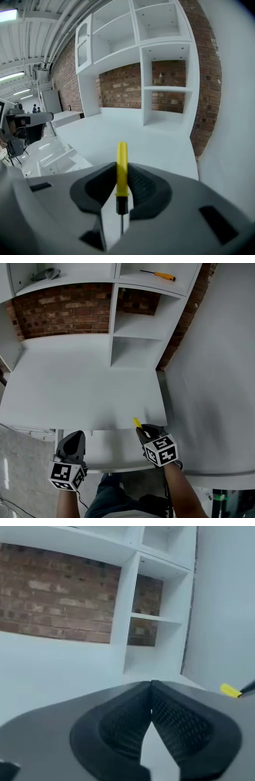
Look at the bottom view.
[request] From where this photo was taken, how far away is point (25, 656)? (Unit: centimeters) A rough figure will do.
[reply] About 59 centimeters.
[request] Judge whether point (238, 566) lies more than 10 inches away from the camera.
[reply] Yes
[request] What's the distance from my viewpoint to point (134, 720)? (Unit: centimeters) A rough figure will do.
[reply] It's about 10 centimeters away.
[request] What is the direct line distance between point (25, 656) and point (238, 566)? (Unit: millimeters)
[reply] approx 1228 millimeters
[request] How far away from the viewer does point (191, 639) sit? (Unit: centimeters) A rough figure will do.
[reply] Around 101 centimeters.
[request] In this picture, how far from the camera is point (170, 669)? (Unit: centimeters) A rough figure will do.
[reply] 71 centimeters, roughly.
